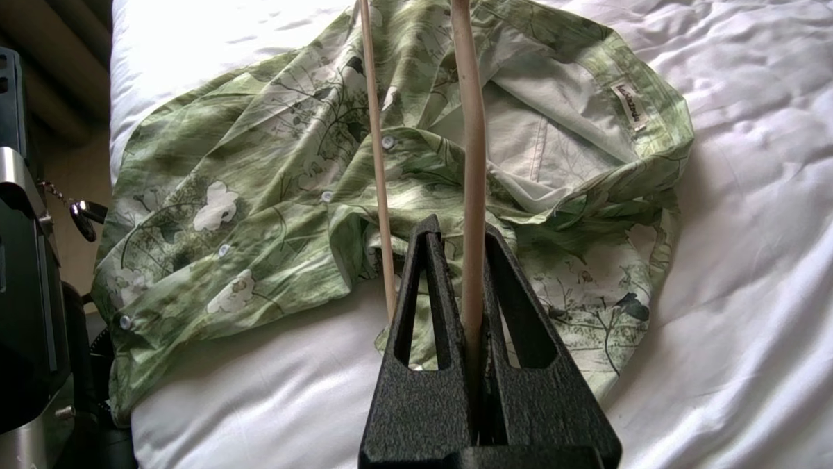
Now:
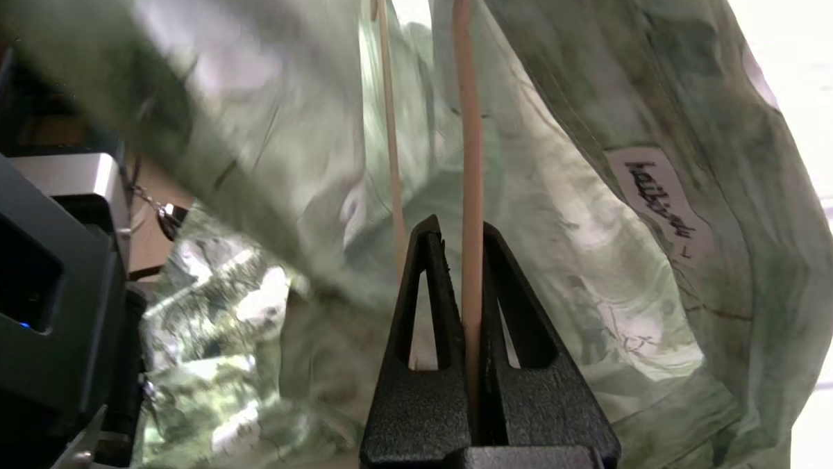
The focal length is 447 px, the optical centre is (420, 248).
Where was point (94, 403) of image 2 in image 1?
[61, 366]
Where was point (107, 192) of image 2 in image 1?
[19, 181]
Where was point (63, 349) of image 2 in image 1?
[21, 310]
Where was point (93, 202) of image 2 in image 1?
[8, 191]
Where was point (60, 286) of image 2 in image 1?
[2, 253]
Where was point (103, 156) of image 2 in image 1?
[6, 150]
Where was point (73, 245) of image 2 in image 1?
[3, 220]
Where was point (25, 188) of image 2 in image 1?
out of view
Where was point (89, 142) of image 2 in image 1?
out of view
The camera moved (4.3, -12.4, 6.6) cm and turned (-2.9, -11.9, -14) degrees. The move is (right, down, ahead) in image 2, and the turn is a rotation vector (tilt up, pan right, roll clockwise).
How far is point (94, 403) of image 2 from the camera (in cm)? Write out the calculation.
In image 1: (61, 366)
Lens distortion: small
Corrected for the turn = (61, 366) rotated by (2.9, 11.9, 14) degrees = (183, 261)
Disparity in y = 261 - 403 = -142 px
Pixels from centre = 261 - 248 = 13 px
Depth = (focal length × move down - pixels from centre × move ahead) / disparity = (447 × (-12.4) - 13 × 6.6) / (-142) = (-5542.8 - 85.8) / (-142) = -5628.6 / (-142) = 39.6 cm
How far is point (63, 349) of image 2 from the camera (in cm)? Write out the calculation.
In image 1: (21, 310)
Lens distortion: small
Corrected for the turn = (21, 310) rotated by (2.9, 11.9, 14) degrees = (163, 206)
Disparity in y = 206 - 349 = -143 px
Pixels from centre = 206 - 248 = -42 px
Depth = (focal length × move down - pixels from centre × move ahead) / disparity = (447 × (-12.4) - (-42) × 6.6) / (-143) = (-5542.8 - (-277.2)) / (-143) = -5265.6 / (-143) = 36.8 cm
